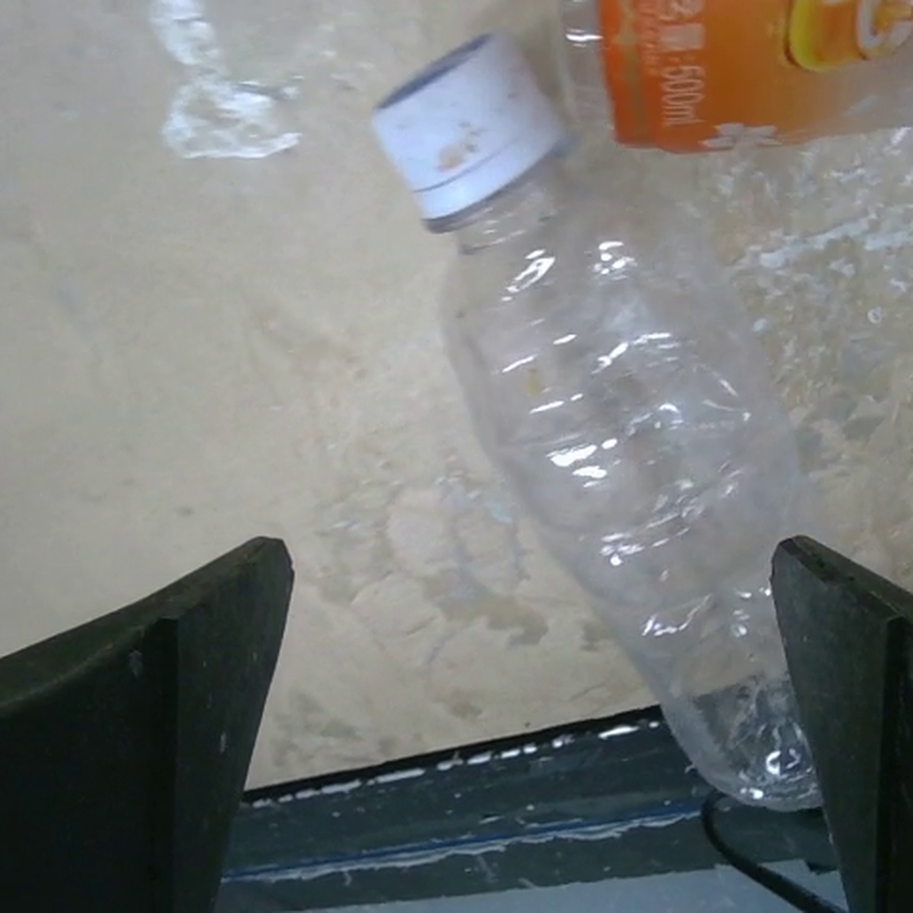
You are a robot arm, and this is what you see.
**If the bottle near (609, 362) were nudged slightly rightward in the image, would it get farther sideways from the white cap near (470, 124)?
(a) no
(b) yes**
b

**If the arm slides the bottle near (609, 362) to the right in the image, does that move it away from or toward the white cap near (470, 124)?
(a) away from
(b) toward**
a

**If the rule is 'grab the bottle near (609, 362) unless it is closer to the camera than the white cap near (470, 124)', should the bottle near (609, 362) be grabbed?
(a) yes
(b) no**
a

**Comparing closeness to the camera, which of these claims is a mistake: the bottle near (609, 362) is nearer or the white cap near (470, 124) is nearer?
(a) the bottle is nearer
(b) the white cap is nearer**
a

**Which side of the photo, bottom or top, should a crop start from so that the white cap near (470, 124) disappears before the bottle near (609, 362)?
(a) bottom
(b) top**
b

